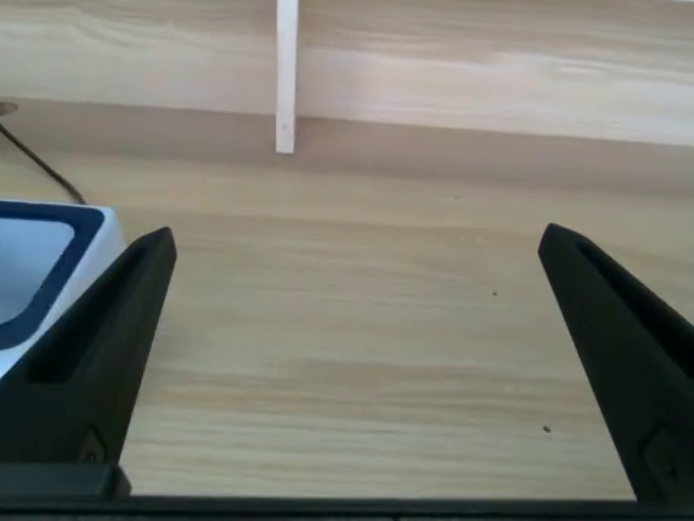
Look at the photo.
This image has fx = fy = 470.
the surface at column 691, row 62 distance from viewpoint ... 0.495m
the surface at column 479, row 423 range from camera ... 0.249m
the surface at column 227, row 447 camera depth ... 0.226m
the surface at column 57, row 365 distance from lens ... 0.079m
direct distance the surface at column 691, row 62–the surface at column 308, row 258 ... 0.452m
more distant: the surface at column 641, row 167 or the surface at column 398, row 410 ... the surface at column 641, row 167
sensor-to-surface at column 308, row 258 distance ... 0.343m
